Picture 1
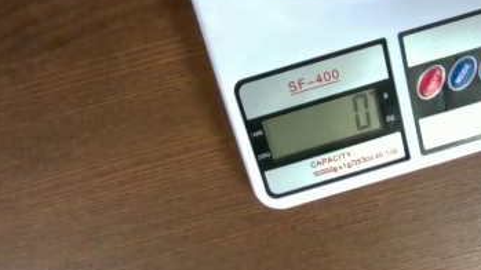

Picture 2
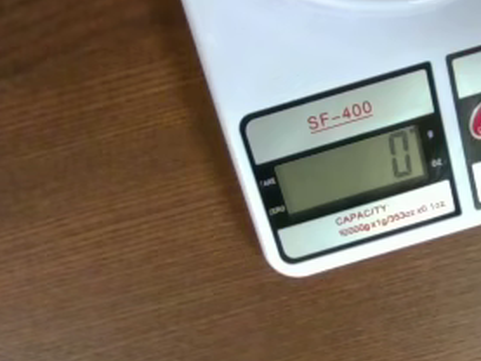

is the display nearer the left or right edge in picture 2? right
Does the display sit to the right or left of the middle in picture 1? right
